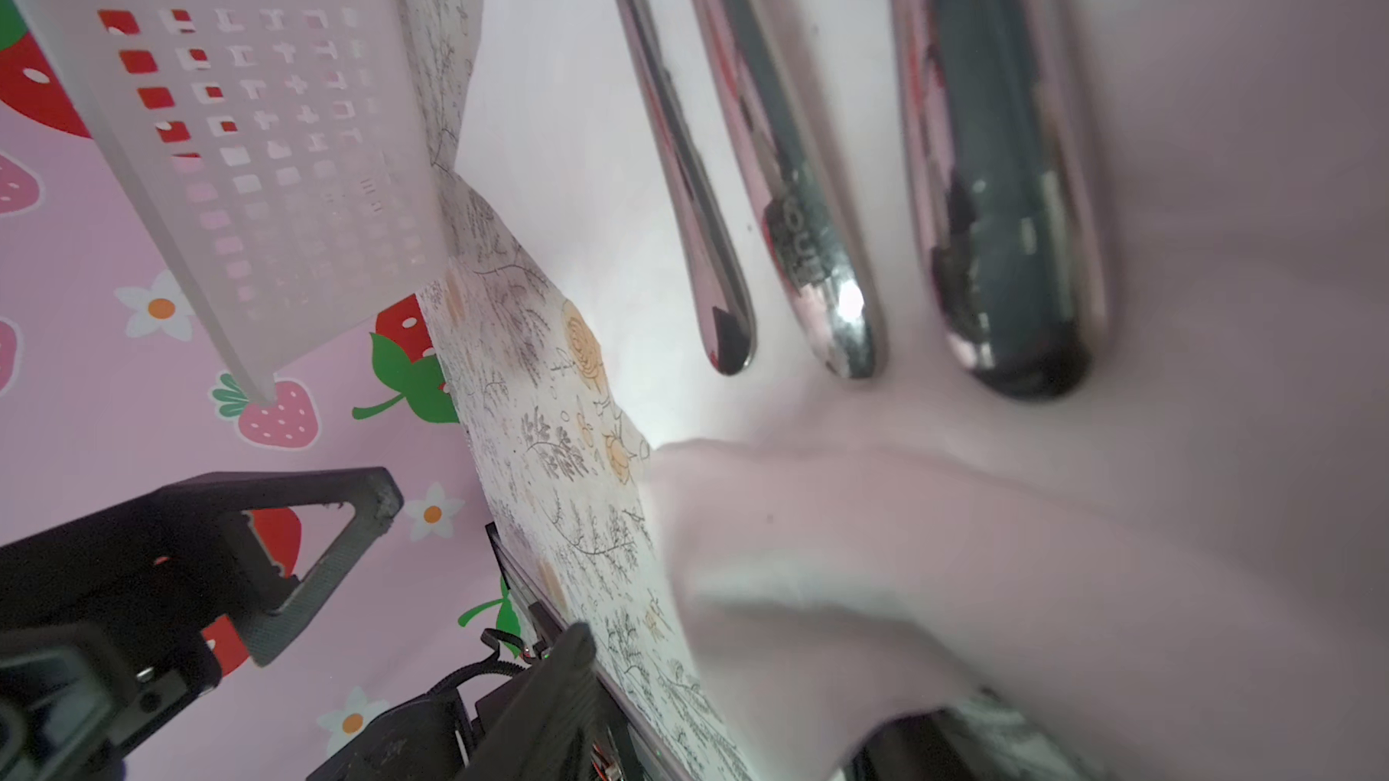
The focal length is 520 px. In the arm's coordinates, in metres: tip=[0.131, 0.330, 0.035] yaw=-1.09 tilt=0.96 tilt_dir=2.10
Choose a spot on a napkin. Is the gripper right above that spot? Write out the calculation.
Napkin: pixel (1247, 455)
Going straight down, the gripper lands at: (800, 590)
Error right in the image ≈ 0.046 m
Error up in the image ≈ 0.062 m
Image right, in the arm's axes = (cos(yaw), sin(yaw)) = (cos(-1.09), sin(-1.09)) = (0.462, -0.887)
Image up, in the arm's axes = (-sin(yaw), cos(yaw)) = (0.887, 0.462)
Move = error right × image right + error up × image up = 0.046 × (0.462, -0.887) + 0.062 × (0.887, 0.462) = (0.076, -0.012) m
Target = tip + move = (0.131, 0.330) + (0.076, -0.012) = (0.207, 0.318) m
Length of the move = √(0.076² + (-0.012)²) = 0.077 m
Lined up (within 0.02 m)? 0.077 ≥ 0.02, so no
